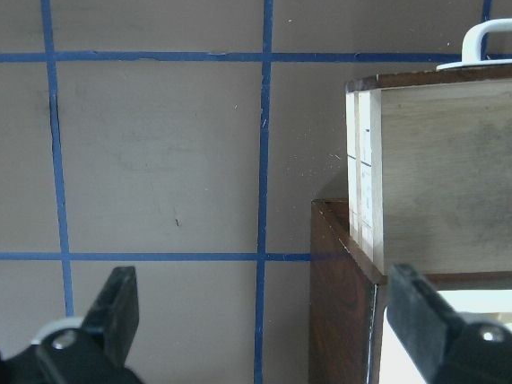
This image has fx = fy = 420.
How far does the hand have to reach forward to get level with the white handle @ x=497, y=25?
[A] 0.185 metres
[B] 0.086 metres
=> [A]
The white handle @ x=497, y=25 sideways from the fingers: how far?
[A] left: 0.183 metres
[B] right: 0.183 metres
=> [B]
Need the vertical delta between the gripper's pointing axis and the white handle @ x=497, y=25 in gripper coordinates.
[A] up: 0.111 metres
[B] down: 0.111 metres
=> [A]
